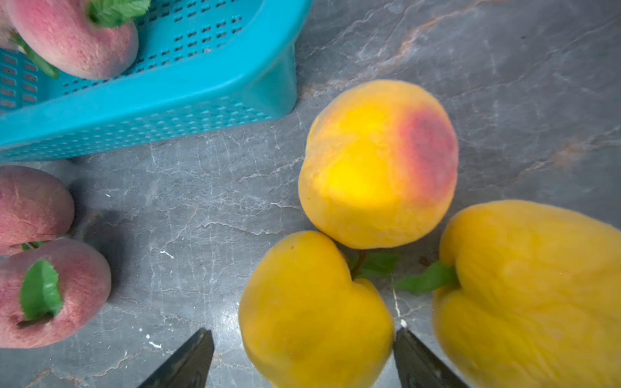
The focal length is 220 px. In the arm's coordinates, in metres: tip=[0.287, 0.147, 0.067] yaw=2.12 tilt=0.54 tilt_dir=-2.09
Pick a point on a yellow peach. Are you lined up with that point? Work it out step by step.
Yellow peach: pixel (378, 175)
Where the gripper would land: (305, 317)
Gap right in the picture ≈ 0.030 m
Gap up in the picture ≈ 0.057 m
Picture right, in the arm's axes = (cos(yaw), sin(yaw)) = (cos(2.12), sin(2.12)) = (-0.522, 0.853)
Picture up, in the arm's axes = (-sin(yaw), cos(yaw)) = (-0.853, -0.522)
Move = gap right * picture right + gap up * picture up = 0.030 * (-0.522, 0.853) + 0.057 * (-0.853, -0.522) = (-0.064, -0.004) m
Target = tip + move = (0.287, 0.147) + (-0.064, -0.004) = (0.223, 0.143) m
Length of the move = sqrt((-0.064)^2 + (-0.004)^2) = 0.064 m
Lined up (within 0.02 m)? 0.064 >= 0.02, so no
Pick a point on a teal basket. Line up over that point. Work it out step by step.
Teal basket: pixel (210, 77)
Where the gripper would land: (305, 317)
Gap right in the picture ≈ -0.019 m
Gap up in the picture ≈ 0.082 m
Picture right, in the arm's axes = (cos(yaw), sin(yaw)) = (cos(2.12), sin(2.12)) = (-0.522, 0.853)
Picture up, in the arm's axes = (-sin(yaw), cos(yaw)) = (-0.853, -0.522)
Move = gap right * picture right + gap up * picture up = -0.019 * (-0.522, 0.853) + 0.082 * (-0.853, -0.522) = (-0.060, -0.059) m
Target = tip + move = (0.287, 0.147) + (-0.060, -0.059) = (0.227, 0.088) m
Length of the move = sqrt((-0.060)^2 + (-0.059)^2) = 0.084 m
Already lined up (within 0.02 m)? 0.084 >= 0.02, so no
